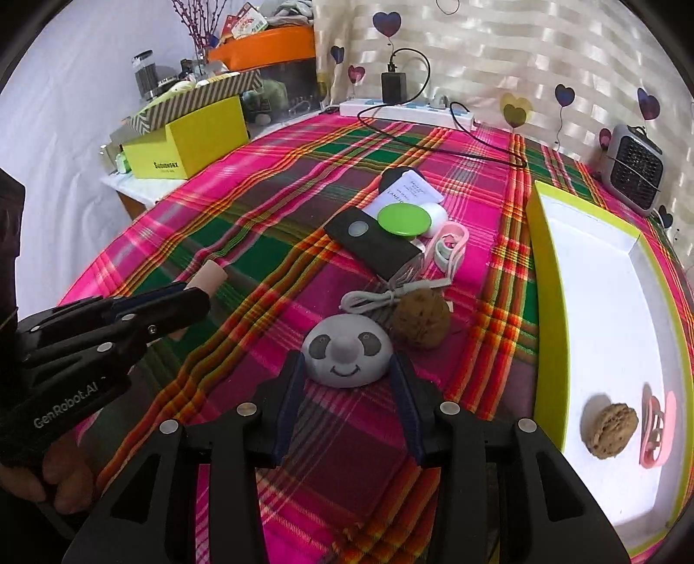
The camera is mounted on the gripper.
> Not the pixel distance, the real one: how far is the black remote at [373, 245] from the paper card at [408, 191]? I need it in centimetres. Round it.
The distance is about 7 cm.
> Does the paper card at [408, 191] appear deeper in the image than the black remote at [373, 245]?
yes
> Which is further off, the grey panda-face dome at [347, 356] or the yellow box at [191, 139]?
The yellow box lies farther out.
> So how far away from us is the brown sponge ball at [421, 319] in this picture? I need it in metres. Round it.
About 0.12 m.
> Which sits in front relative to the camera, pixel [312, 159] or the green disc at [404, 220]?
Looks like the green disc at [404, 220].
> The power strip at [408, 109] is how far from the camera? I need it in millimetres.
Its depth is about 384 mm.
